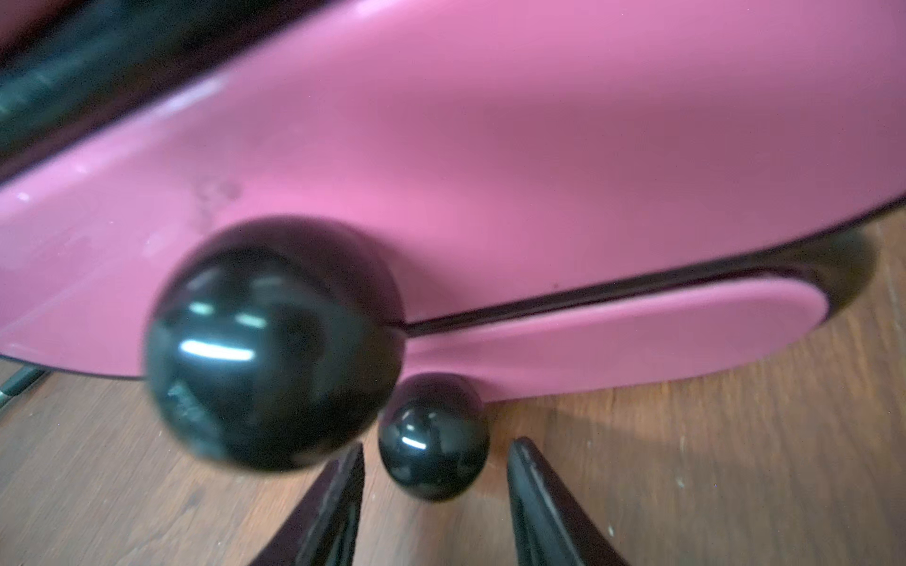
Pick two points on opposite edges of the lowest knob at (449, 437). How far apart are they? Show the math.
Real span ~ 2.9 cm
Edge pixels: (378, 437), (489, 437)
Apparent span = 489 - 378 = 111 px
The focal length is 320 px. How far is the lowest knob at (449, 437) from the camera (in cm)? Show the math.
Depth = focal length * real span / apparent span = 320 * 2.9 / 111 = 8.4 cm
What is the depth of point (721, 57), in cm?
3.7
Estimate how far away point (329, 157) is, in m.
0.044
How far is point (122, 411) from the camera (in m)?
0.188
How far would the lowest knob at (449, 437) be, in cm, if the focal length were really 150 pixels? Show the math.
Depth = focal length * real span / apparent span = 150 * 2.9 / 111 = 3.9 cm
